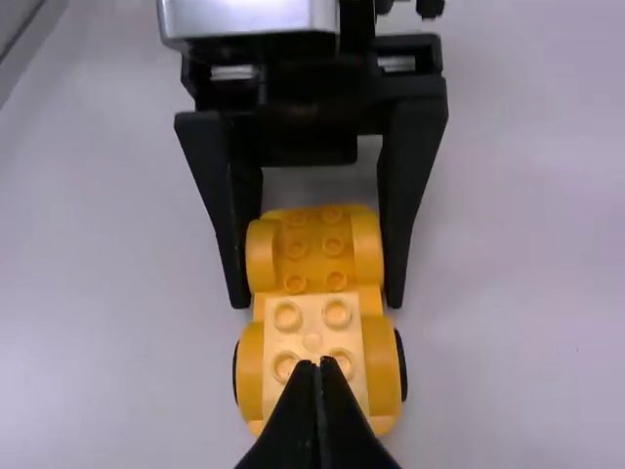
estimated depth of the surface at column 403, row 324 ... 0.165 meters
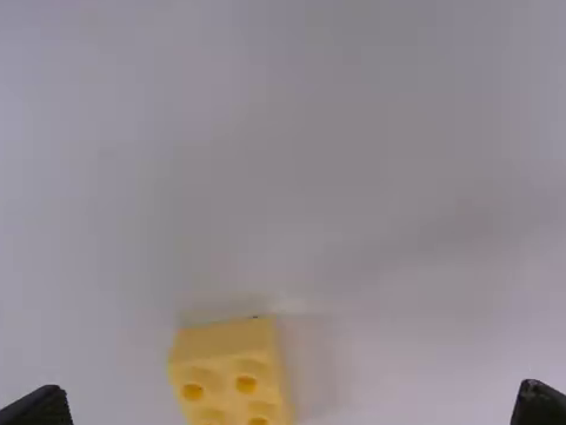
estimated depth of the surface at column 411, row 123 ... 0.124 meters
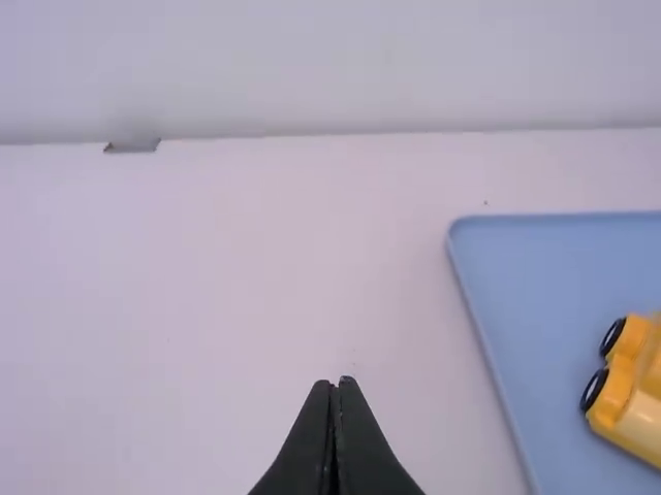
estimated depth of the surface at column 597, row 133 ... 0.523 meters
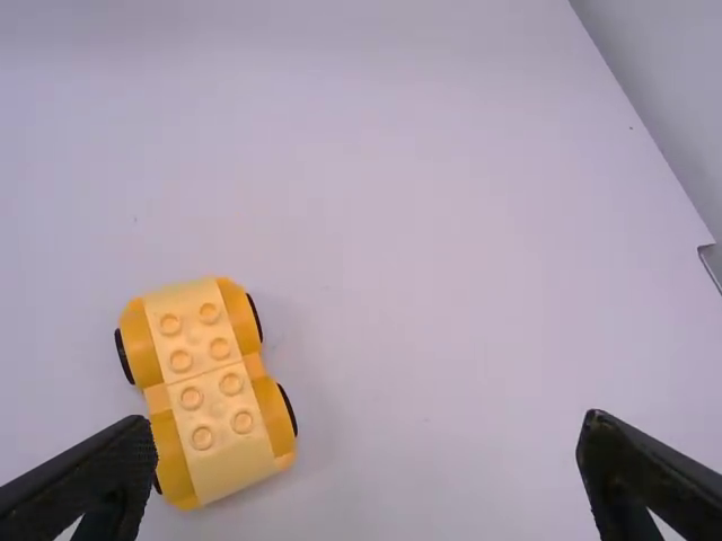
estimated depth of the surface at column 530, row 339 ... 0.276 meters
